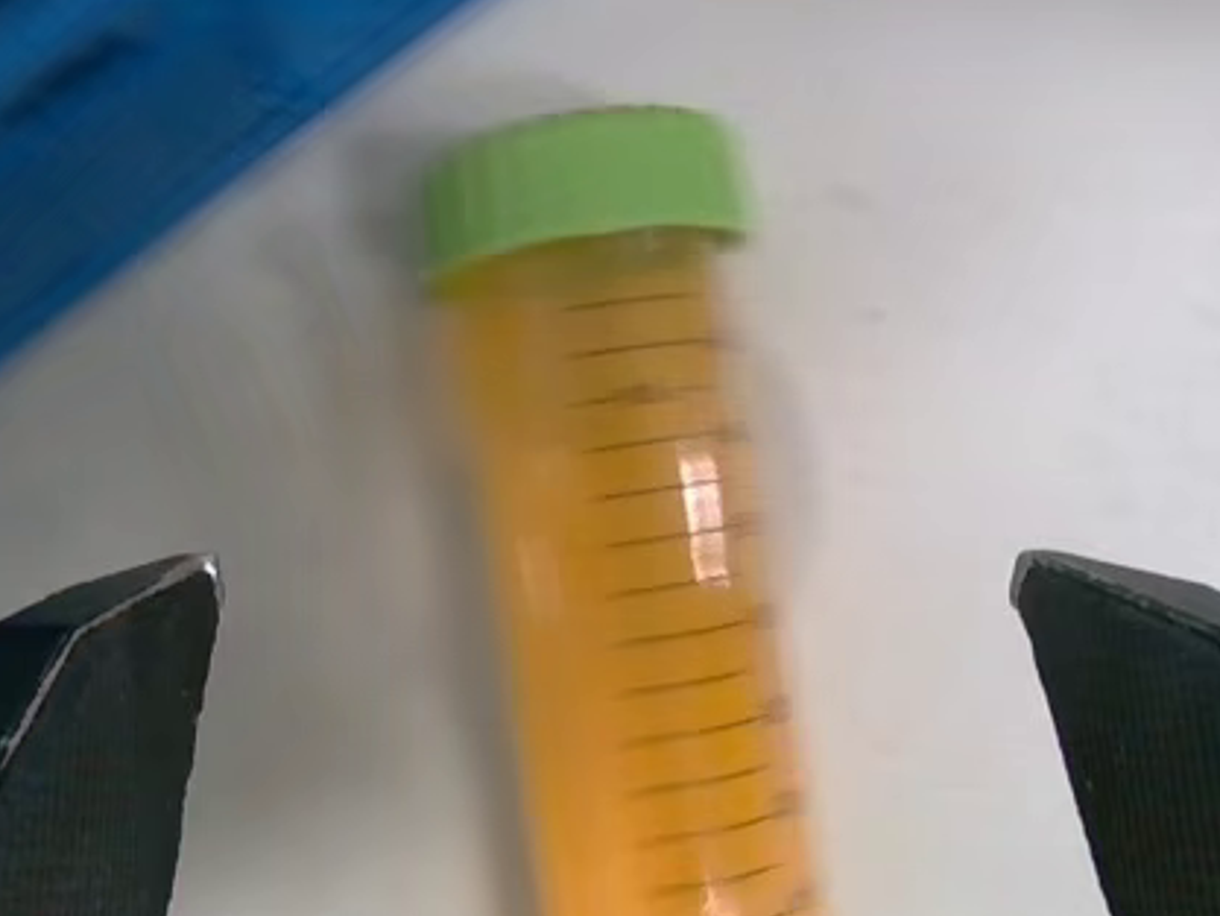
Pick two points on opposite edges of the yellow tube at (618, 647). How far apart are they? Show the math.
Physical size ≈ 3.2 cm
Edges: (503, 660), (780, 630)
Size in the image = √((780 - 503)² + (660 - 630)²) = 279 px
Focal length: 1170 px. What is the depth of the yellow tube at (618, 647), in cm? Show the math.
Distance from the camera = focal length · physical size / size in the image = 1170 · 3.2 / 279 = 13.4 cm
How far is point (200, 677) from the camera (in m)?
0.096
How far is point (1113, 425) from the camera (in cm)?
14.5
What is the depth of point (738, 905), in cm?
12.5
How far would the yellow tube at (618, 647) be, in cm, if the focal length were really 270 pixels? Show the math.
Distance from the camera = focal length · physical size / size in the image = 270 · 3.2 / 279 = 3.1 cm
